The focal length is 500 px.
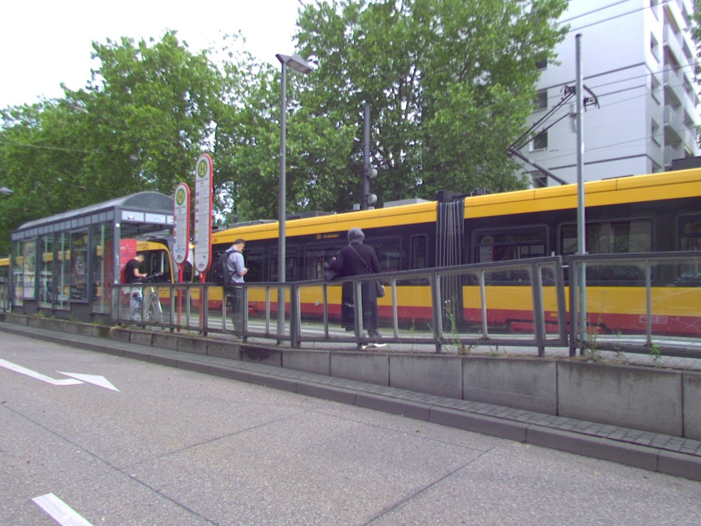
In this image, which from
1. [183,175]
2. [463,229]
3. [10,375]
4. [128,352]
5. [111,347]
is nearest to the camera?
[10,375]

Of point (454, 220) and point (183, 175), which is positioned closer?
point (454, 220)

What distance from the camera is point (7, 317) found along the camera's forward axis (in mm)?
16821

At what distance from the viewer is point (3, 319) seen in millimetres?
16959

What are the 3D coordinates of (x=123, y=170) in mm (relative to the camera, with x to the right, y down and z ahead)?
(-15415, -6119, 34460)

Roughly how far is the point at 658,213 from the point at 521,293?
119 inches

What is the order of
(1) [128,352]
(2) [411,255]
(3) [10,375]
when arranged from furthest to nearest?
1. (2) [411,255]
2. (1) [128,352]
3. (3) [10,375]

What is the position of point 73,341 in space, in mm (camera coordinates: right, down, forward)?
(-6382, 1767, 11727)

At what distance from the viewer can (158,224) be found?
12556mm

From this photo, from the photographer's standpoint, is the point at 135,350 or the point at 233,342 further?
the point at 135,350

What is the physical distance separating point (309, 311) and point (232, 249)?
7243mm

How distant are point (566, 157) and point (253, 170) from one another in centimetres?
2065

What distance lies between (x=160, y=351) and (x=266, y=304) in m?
3.14

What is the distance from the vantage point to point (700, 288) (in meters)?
8.58

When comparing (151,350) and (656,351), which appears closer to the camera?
(656,351)

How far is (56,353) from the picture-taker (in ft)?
35.3

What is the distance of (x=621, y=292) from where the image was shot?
31.0 feet

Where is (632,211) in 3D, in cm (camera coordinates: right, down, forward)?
(541, -95, 937)

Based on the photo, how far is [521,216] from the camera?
35.8 feet

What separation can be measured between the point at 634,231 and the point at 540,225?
274 centimetres

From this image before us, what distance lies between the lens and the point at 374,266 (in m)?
6.58

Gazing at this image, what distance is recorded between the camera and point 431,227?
41.6 ft

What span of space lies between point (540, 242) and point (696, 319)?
10.4ft
